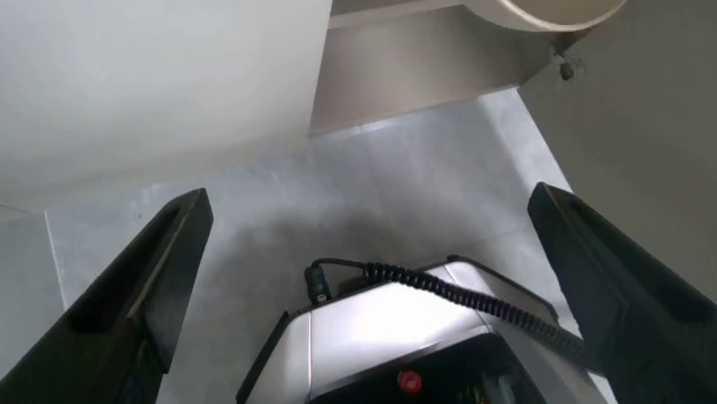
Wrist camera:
Between point x=403, y=302 and point x=113, y=124, the greater distance from the camera belongs to point x=403, y=302.
Looking through the camera, point x=500, y=208 is about 0.84 metres away.
Between point x=121, y=155 and point x=249, y=186, the nearer to the camera turns out to be point x=121, y=155.
From the viewpoint of this photo, point x=600, y=173 is 0.67 metres away.
From the lens, point x=4, y=345 is about 0.49 metres away.
